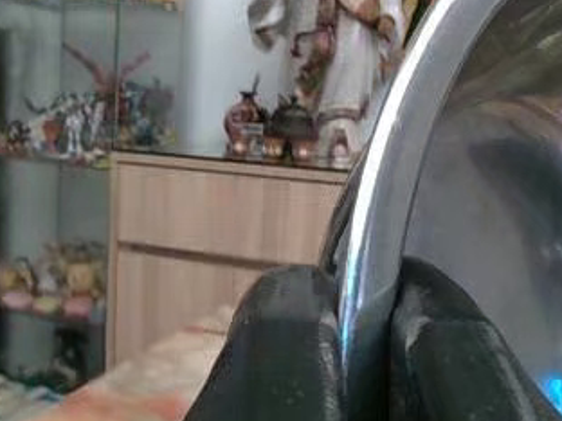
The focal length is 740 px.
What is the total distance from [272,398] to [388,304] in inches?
0.90

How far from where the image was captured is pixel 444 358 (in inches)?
2.79

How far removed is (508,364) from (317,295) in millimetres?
21

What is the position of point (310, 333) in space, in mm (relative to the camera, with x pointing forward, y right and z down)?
(72, 3, 12)

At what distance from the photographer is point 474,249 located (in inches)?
5.88

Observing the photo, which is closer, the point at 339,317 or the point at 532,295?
the point at 339,317

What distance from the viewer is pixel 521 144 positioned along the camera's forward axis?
0.16 metres

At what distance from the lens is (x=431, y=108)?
8.6 cm

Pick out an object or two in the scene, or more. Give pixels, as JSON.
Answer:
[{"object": "glass display case", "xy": [56, 94]}]

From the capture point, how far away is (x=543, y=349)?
16.6cm

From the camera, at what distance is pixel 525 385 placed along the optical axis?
6.9 cm

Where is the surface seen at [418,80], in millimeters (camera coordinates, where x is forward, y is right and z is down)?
(86, 16, -15)

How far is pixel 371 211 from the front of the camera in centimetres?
8.2

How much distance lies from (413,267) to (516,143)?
8.0 cm

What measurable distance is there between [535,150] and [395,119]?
0.09m

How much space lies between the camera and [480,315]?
0.08 m
